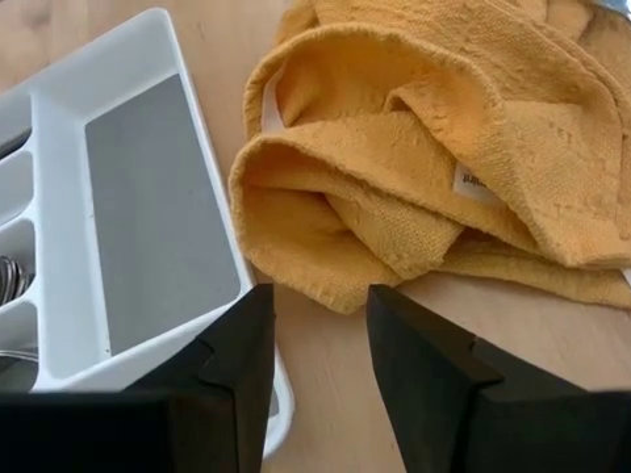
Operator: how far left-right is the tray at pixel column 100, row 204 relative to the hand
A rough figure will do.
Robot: From here, 0.14 m to the left.
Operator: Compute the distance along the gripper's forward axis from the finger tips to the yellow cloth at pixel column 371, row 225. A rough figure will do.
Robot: Still 0.09 m.
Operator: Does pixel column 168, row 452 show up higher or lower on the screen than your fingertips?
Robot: In the image, pixel column 168, row 452 appears lower than the fingertips.
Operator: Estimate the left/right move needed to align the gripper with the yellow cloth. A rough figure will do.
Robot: Roughly 0.03 m to the right.
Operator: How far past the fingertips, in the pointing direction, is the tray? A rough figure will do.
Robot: Roughly 0.21 m ahead of the tips.
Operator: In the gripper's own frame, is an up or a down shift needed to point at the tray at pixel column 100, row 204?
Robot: Move down.
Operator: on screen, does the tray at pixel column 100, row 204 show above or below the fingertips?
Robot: The tray at pixel column 100, row 204 appears above the fingertips in the picture.
